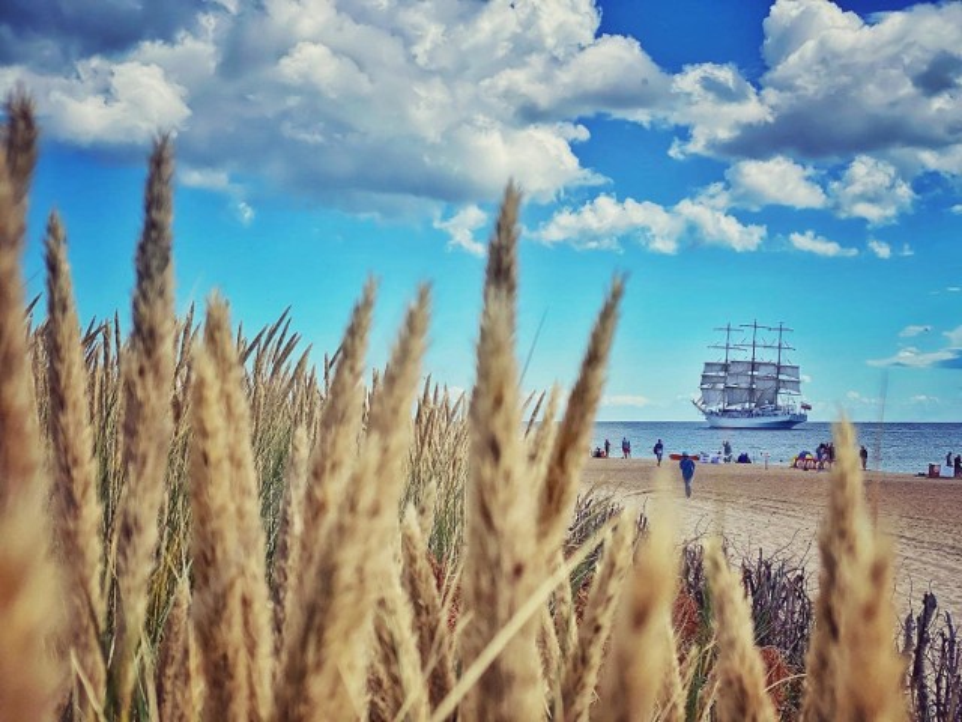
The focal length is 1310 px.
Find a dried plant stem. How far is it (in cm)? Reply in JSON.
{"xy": [146, 421], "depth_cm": 54.8}
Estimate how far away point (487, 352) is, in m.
0.54
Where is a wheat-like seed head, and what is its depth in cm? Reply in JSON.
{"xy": [72, 471], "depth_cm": 54.9}
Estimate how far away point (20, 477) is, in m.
0.54
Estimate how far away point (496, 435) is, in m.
0.54
